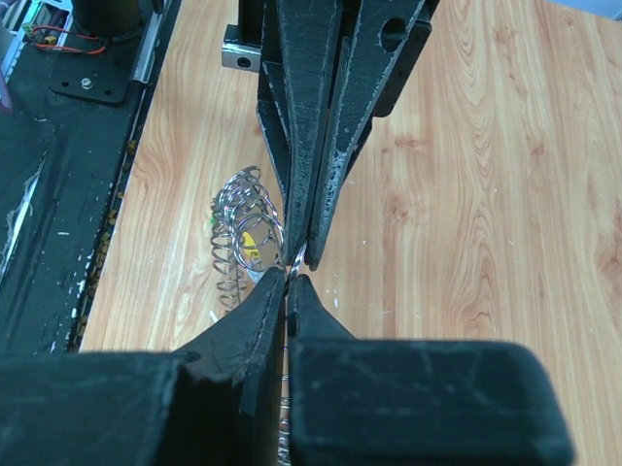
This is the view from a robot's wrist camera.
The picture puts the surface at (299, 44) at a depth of 0.124 m.
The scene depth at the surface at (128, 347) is 0.342 m.
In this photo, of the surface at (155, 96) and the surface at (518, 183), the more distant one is the surface at (518, 183).
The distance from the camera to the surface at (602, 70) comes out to 0.618 m.
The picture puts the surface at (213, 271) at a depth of 0.380 m.
